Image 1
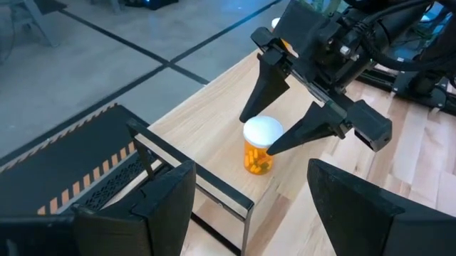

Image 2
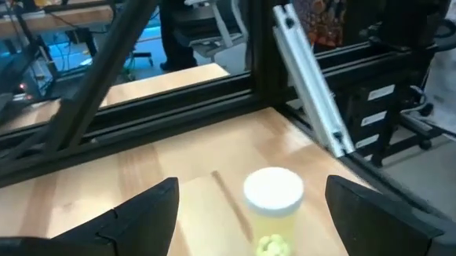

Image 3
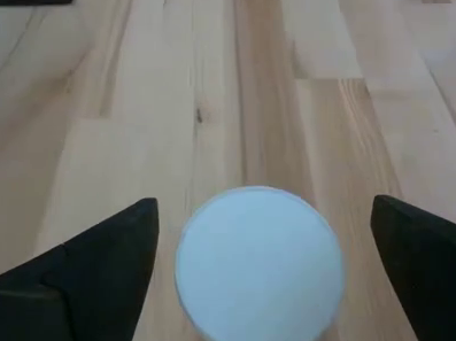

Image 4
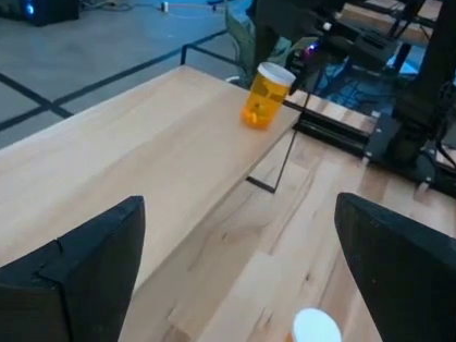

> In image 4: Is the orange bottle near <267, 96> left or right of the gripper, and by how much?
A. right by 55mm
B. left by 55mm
A
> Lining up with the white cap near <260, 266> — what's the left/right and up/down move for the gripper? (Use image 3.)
left by 3mm, then down by 6mm
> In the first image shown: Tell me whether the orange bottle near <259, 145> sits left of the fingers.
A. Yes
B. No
B
